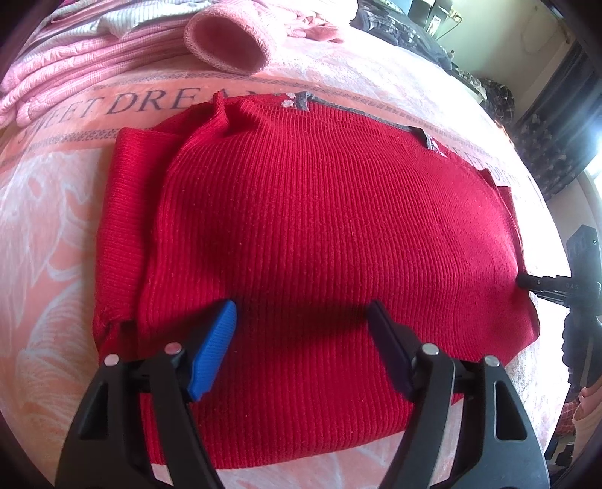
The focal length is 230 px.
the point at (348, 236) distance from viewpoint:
0.129 metres
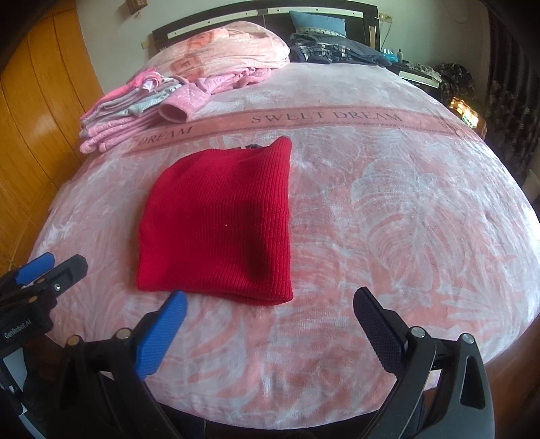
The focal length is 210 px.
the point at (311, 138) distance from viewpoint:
0.395 metres
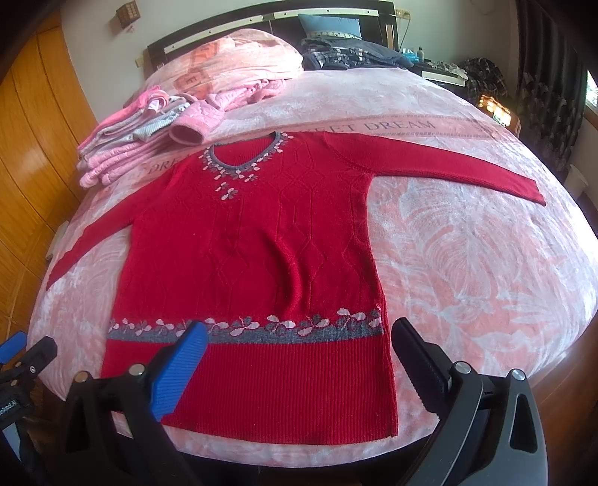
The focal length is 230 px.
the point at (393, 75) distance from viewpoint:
0.844 metres
